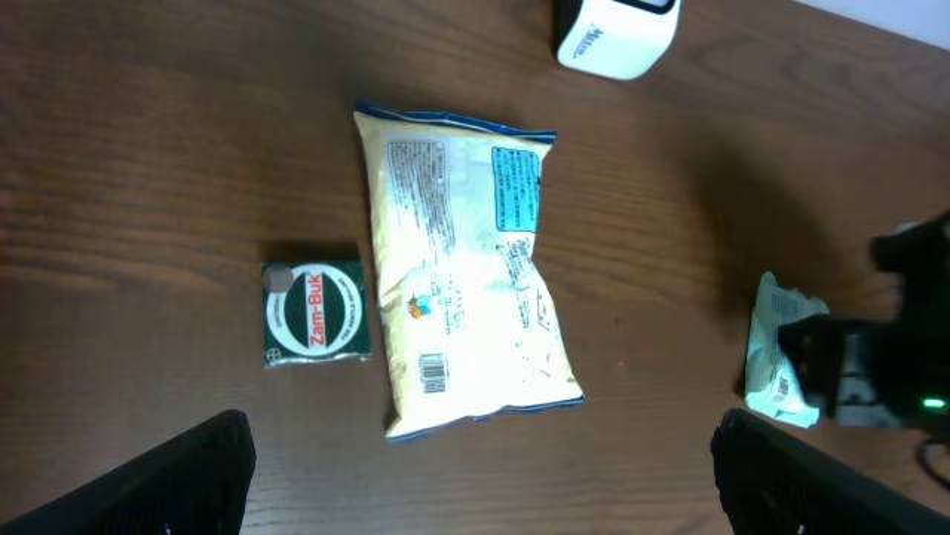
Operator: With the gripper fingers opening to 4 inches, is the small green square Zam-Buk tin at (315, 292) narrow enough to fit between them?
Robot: Yep
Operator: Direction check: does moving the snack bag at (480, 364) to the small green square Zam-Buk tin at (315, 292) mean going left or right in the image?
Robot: Left
